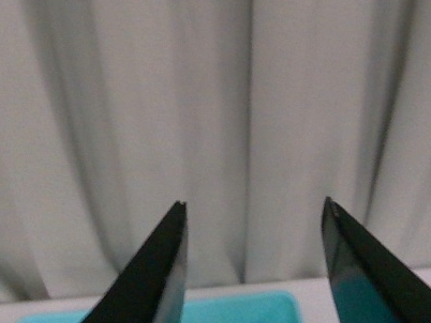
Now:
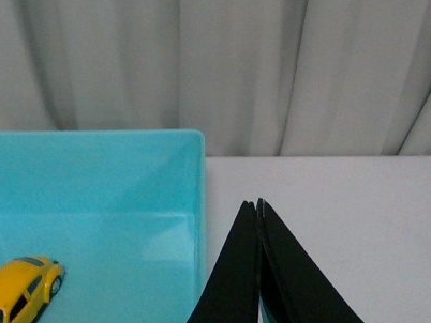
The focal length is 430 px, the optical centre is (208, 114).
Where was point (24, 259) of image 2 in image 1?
out of view
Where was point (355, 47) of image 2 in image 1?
out of view
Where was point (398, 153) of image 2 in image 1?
out of view
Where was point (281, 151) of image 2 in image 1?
hidden
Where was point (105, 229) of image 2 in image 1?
out of view
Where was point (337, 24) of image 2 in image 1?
[425, 152]
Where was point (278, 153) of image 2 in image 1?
hidden
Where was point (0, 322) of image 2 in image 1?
out of view
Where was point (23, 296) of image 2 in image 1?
out of view
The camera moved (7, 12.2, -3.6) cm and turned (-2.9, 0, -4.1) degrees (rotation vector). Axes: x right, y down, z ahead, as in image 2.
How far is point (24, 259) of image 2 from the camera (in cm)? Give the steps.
Match in image 1: out of view, so can't triangulate
Depth by eye ≈ 35.6 cm
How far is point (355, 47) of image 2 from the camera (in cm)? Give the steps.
Match in image 1: out of view, so can't triangulate
Depth by eye ≈ 45.5 cm
